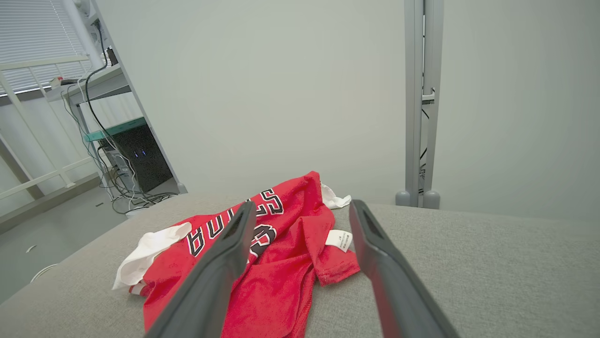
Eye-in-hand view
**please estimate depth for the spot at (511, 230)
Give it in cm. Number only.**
28.2

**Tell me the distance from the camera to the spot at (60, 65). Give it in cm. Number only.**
179.9

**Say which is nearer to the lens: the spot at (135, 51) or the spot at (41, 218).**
spot at (135, 51)

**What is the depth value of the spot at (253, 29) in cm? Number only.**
58.1

